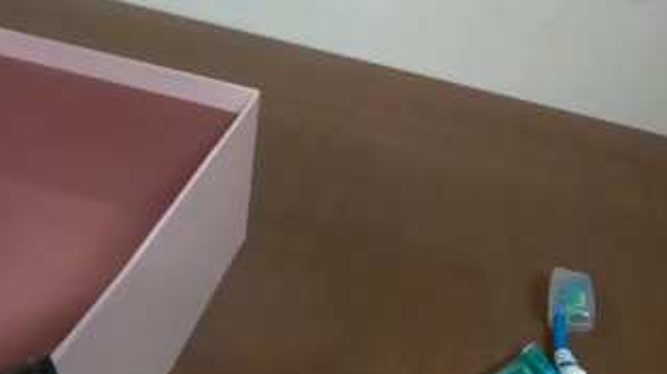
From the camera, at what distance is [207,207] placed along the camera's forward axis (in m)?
0.300

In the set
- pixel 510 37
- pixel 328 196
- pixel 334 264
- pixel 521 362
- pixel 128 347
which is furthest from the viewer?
pixel 510 37

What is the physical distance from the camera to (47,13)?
62.0cm

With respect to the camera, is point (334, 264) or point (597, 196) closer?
point (334, 264)

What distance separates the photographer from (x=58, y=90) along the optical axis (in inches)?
14.48

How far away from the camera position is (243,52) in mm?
613

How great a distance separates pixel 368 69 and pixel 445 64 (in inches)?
2.77

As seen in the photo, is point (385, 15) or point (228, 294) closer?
point (228, 294)

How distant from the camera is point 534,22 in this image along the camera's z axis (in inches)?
22.84

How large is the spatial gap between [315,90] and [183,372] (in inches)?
12.16

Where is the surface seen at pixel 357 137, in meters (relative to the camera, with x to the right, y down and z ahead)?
(0.019, -0.038, 0.517)

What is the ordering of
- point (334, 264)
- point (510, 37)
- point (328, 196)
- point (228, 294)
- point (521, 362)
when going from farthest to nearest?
point (510, 37) > point (328, 196) > point (334, 264) > point (228, 294) > point (521, 362)

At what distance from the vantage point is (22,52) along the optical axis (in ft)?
1.181

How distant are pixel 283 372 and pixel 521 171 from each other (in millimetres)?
266

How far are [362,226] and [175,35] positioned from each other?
29.9 cm

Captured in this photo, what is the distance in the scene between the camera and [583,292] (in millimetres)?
370

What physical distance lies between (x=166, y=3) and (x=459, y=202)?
0.366 meters

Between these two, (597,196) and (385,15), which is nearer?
(597,196)

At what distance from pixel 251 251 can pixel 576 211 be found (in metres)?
0.232

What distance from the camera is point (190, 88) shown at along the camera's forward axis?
0.348 metres

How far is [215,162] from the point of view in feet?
0.977

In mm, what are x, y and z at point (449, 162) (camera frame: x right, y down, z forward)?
(86, -18, 506)

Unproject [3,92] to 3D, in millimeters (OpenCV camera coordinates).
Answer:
(-173, -51, 377)
